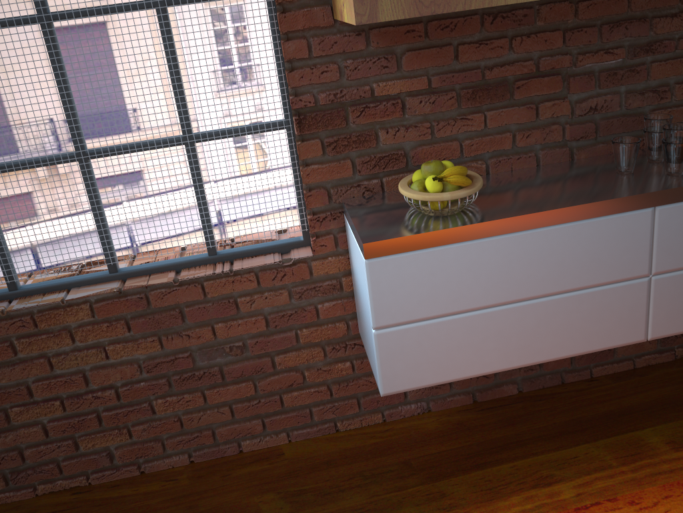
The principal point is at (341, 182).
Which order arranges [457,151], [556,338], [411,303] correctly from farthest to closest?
[457,151] > [556,338] > [411,303]

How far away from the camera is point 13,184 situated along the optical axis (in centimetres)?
490

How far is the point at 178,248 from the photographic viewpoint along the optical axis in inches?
80.1

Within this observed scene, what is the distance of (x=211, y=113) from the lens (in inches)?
207

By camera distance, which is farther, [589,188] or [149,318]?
[149,318]

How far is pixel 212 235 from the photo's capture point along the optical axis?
6.13 feet

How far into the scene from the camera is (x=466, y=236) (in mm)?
1530

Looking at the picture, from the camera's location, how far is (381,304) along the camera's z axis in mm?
1557

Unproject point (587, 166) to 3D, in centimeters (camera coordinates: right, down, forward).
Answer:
(76, -5, 182)

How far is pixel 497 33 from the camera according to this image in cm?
174

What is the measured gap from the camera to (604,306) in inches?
65.9

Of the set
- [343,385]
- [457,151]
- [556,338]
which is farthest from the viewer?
[343,385]

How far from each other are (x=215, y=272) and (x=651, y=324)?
1313 millimetres

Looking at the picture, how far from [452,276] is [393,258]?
0.58 ft

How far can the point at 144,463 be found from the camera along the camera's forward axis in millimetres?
2004

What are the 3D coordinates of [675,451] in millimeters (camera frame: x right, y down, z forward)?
(1040, 836, 1829)

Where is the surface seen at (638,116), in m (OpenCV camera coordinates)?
(0.96, -0.21, 1.89)

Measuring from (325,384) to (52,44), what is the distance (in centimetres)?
137

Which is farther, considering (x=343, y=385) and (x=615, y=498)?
(x=343, y=385)

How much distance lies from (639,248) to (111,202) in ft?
15.0

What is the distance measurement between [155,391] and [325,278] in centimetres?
67

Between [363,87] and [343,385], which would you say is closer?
[363,87]

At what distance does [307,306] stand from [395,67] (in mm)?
815
